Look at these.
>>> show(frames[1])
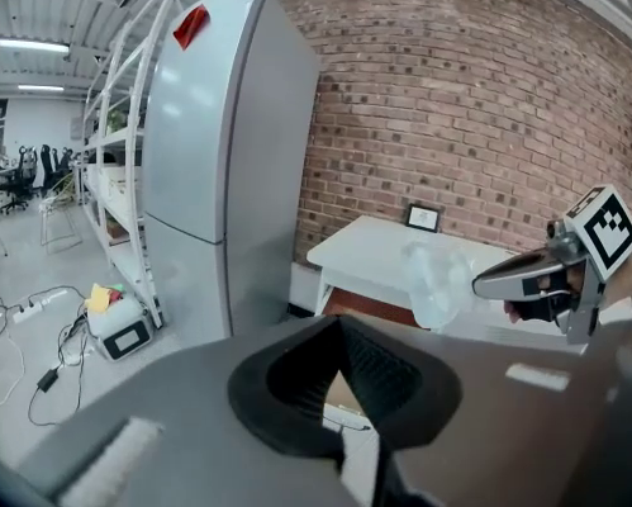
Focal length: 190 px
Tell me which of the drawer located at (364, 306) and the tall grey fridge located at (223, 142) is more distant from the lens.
drawer
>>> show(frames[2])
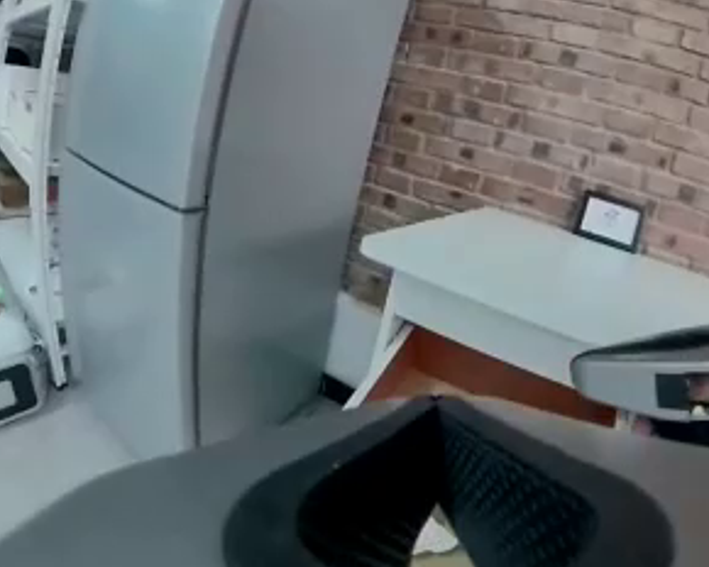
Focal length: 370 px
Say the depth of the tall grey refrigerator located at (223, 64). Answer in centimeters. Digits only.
46.5
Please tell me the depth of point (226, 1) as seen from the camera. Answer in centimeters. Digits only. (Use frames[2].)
40.3
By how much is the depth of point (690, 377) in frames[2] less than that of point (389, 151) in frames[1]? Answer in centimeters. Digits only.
62.6
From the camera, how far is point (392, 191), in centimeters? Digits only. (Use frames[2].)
99.3
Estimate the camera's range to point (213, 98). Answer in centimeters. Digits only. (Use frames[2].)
48.0
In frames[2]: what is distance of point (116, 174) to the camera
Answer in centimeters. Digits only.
59.2
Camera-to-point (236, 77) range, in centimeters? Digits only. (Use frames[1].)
35.4
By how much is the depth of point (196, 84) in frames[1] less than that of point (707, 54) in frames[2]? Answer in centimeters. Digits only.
10.5
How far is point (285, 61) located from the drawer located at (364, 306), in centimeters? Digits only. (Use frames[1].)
88.1
